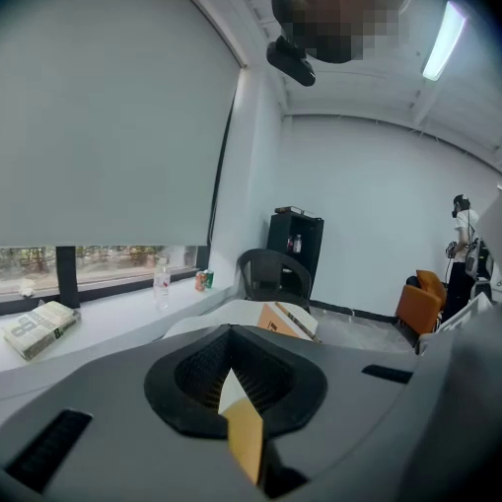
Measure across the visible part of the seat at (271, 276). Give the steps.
Physical size ≈ 55.0 cm
Edge pixels: (240, 271), (311, 284)
Size in pixels = sqrt((311 - 240)^2 + (284 - 271)^2) = 72 px
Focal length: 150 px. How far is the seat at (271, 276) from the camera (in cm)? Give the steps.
Depth = focal length * physical size / size in pixels = 150 * 55.0 / 72 = 114.6 cm
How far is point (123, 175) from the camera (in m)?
0.521
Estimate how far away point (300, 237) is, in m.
1.449
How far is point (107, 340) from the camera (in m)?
0.341
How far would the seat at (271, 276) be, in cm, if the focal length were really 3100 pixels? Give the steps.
Depth = focal length * physical size / size in pixels = 3100 * 55.0 / 72 = 2368.1 cm
